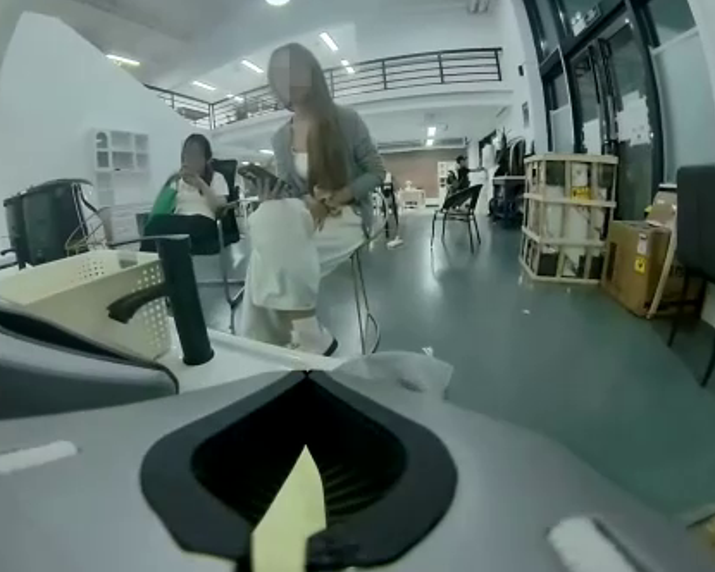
The z-distance from the camera to the surface at <204, 68> is 4.5 meters.
The z-distance from the camera to the surface at <319, 31> is 4.2 meters.
The z-distance from the camera to the surface at <500, 269> is 2.1 meters.
The z-distance from the camera to the surface at <424, 57> is 4.2 meters.
